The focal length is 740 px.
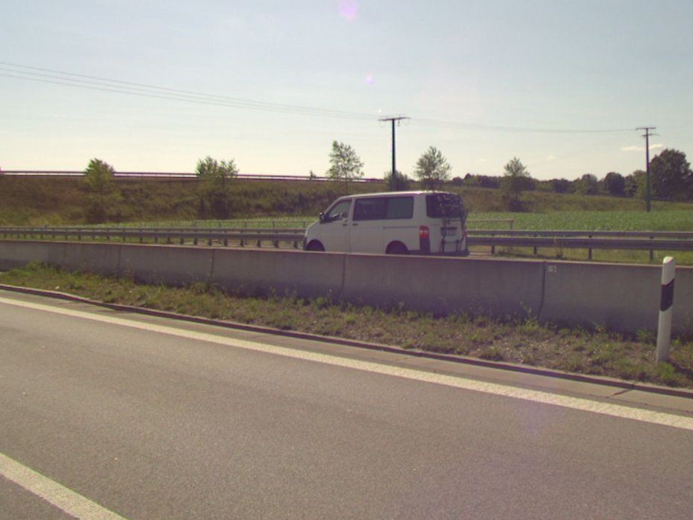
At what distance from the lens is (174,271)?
1469cm

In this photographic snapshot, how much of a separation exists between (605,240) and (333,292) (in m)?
13.0

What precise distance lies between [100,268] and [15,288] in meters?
1.73

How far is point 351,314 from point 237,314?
81.4 inches

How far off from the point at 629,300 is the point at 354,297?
4215 mm

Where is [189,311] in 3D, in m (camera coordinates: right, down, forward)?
(-2.47, 0.79, 12.09)

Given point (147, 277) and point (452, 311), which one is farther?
point (147, 277)

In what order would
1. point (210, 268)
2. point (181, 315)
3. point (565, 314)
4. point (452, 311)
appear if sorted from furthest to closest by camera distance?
point (210, 268)
point (181, 315)
point (452, 311)
point (565, 314)

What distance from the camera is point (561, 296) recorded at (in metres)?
8.61

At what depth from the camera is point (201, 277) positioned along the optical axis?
13931mm

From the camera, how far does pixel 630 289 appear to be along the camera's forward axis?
800cm

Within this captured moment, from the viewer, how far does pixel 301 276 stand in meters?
12.0

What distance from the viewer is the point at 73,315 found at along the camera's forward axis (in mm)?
12144

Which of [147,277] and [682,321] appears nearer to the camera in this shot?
[682,321]

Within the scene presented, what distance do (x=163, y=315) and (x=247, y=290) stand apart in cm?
144

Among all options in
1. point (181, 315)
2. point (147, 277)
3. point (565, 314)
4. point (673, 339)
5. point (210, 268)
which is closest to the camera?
point (673, 339)

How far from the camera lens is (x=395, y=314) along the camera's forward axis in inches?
395

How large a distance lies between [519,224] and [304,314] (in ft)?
21.0

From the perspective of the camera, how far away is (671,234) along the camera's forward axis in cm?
2054

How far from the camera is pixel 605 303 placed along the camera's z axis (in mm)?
8158

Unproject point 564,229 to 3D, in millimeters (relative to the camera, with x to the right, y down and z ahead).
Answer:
(4821, -650, 15994)

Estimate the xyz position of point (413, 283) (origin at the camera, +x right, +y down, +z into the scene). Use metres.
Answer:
(0.95, 0.31, 10.24)

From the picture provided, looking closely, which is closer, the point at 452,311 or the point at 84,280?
the point at 452,311
